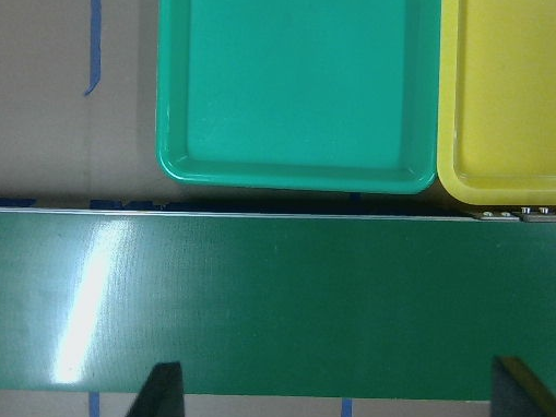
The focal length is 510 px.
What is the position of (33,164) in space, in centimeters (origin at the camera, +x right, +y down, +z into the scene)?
(-23.0, -4.2, 48.5)

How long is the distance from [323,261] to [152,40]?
0.255 m

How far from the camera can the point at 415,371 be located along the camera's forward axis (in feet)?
1.369

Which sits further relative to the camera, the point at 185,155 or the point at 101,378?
the point at 185,155

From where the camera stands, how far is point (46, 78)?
475mm

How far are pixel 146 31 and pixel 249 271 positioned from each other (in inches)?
9.46

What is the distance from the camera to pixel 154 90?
0.471 metres

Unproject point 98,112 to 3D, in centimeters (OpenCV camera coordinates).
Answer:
(-16.6, -8.9, 47.6)

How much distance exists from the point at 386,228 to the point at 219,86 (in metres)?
0.200

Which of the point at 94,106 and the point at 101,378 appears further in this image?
the point at 94,106

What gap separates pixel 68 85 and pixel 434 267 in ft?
1.198

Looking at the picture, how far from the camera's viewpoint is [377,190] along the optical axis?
17.60 inches

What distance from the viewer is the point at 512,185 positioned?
0.446 m

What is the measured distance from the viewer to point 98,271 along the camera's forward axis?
0.420 m

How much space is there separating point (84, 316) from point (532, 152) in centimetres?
41.8

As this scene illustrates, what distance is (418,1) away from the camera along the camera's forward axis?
447mm

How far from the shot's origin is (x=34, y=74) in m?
0.475

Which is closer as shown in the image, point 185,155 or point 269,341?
point 269,341

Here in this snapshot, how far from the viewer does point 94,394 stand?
19.98 inches

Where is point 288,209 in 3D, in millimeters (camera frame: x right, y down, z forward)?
(10, 0, 478)

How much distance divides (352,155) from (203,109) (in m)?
0.144
